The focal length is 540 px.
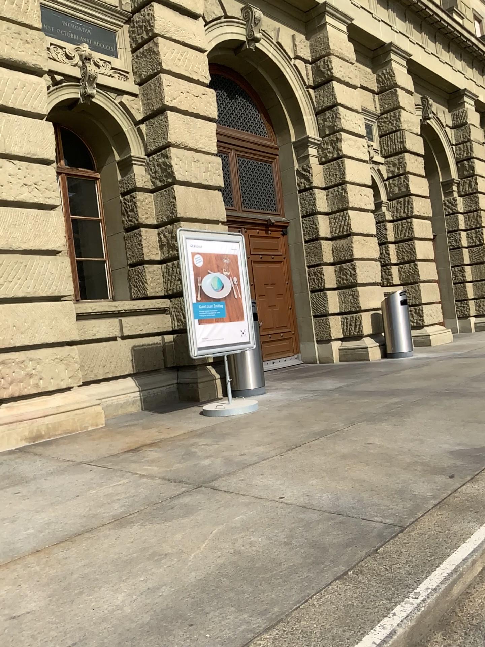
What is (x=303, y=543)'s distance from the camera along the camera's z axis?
2.34 metres

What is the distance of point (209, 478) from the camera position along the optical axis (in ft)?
11.2

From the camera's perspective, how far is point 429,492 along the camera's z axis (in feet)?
9.14

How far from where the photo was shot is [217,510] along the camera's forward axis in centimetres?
284

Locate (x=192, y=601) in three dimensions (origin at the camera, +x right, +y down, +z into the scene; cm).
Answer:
(-18, 104, 197)

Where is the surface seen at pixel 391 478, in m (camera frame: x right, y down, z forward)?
(0.86, 0.92, 3.09)

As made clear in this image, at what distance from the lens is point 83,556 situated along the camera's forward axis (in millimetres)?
2463

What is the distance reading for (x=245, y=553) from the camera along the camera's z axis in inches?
90.7

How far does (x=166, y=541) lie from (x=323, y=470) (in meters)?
1.20

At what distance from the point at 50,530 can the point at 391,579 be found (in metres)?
1.77

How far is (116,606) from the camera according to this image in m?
1.99

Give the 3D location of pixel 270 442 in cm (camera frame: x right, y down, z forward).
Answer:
(22, 97, 417)

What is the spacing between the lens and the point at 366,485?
302 centimetres

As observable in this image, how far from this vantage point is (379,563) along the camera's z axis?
82.3 inches
